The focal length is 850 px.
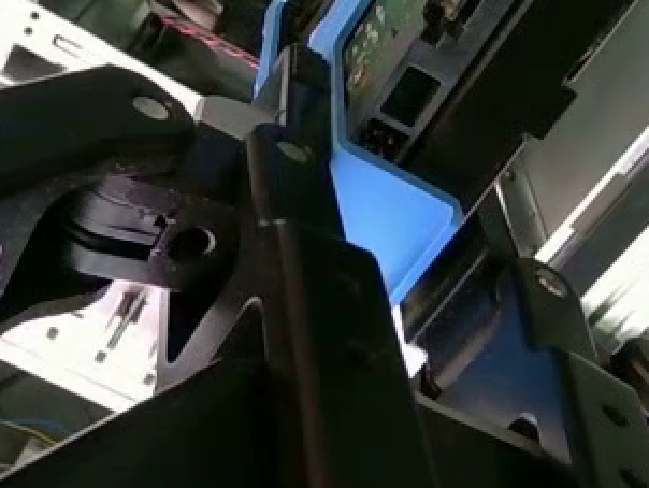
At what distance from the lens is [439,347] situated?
0.134 metres

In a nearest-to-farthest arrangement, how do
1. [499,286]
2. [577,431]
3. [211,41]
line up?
[577,431], [499,286], [211,41]

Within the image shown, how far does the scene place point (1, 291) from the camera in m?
0.096

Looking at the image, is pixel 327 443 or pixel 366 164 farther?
pixel 366 164

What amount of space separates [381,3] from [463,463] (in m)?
0.094

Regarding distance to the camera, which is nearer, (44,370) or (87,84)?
(87,84)

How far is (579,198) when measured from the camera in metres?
0.360

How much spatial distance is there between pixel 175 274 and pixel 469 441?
4.4 cm

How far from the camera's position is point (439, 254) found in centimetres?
14.4

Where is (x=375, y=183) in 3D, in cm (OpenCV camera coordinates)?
(0.8, -1.0, 13.5)

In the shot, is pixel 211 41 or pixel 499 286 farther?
pixel 211 41

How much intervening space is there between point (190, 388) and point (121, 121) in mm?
39

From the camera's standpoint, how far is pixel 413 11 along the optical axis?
13.8cm

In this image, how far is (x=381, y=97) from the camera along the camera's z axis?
0.139m

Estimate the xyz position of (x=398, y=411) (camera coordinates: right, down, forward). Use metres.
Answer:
(0.007, 0.016, 0.081)

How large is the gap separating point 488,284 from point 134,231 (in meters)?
0.056

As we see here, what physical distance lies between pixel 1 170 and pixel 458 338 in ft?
0.243

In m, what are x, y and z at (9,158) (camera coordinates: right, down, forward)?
(-0.033, -0.009, 0.089)

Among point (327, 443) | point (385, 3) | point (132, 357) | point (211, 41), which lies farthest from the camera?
point (132, 357)

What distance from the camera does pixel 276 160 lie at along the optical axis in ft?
0.378

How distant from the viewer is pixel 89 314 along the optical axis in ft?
1.972

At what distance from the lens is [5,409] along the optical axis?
1742mm
